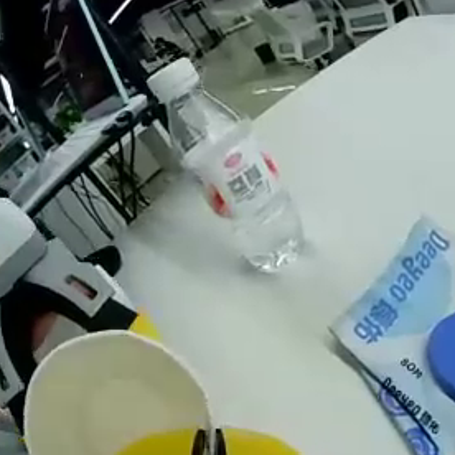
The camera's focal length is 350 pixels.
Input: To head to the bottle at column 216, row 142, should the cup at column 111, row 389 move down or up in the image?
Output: up
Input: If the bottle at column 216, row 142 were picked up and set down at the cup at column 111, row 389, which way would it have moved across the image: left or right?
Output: left
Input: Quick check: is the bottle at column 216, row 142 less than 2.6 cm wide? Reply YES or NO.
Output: NO.
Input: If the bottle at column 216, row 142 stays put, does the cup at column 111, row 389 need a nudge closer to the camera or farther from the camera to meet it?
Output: farther
